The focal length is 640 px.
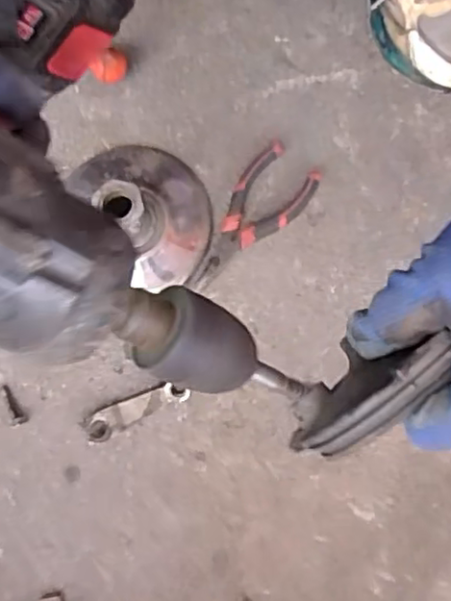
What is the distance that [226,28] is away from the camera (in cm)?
56.8

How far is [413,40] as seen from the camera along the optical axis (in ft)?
1.72

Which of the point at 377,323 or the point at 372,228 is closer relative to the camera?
the point at 377,323

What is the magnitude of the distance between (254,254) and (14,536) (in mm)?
294

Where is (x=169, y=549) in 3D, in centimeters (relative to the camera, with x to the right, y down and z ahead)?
(-4.3, 19.5, 53.0)

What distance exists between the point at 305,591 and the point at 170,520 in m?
0.12

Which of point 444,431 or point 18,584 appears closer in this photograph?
point 444,431

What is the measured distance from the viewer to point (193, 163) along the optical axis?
1.841ft

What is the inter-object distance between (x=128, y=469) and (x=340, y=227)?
0.27 m

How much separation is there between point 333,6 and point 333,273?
251mm

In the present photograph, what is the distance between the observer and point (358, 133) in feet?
1.83

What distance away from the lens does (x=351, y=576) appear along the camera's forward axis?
52.2cm

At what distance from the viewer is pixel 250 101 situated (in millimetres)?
564

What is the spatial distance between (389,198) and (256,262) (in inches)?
5.22

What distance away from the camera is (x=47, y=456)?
539 mm

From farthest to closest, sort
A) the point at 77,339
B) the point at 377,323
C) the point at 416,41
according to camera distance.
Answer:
the point at 416,41
the point at 377,323
the point at 77,339

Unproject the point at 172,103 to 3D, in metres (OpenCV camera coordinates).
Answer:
(-0.048, -0.178, 0.565)

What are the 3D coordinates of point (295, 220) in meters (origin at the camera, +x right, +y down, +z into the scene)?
(0.061, -0.070, 0.552)

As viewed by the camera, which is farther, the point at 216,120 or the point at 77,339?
the point at 216,120

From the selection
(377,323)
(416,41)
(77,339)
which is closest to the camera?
(77,339)

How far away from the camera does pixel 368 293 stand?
0.56 m

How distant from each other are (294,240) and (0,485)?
1.022 feet

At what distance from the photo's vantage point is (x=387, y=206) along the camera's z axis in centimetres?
56.0
